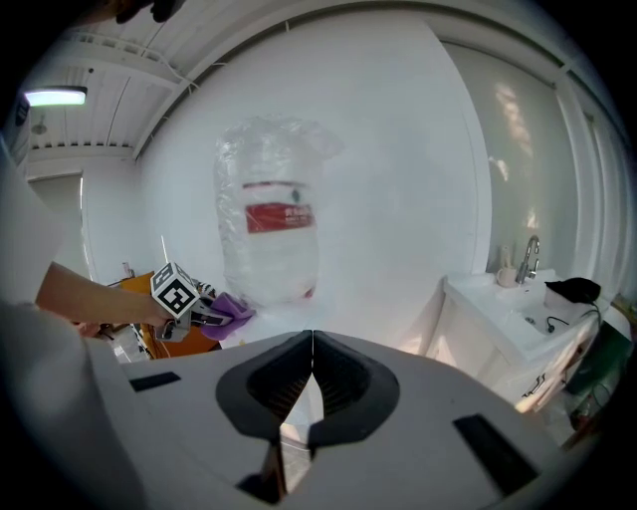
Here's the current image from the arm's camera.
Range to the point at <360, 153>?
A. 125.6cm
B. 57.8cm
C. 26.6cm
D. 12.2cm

B.

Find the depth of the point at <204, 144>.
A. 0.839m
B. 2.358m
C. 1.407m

A.

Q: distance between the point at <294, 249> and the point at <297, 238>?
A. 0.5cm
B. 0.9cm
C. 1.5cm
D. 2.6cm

D.

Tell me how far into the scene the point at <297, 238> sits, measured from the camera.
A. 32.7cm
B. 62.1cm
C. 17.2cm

A.

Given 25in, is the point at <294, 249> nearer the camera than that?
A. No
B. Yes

B.

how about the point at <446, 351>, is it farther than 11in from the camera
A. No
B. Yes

B.

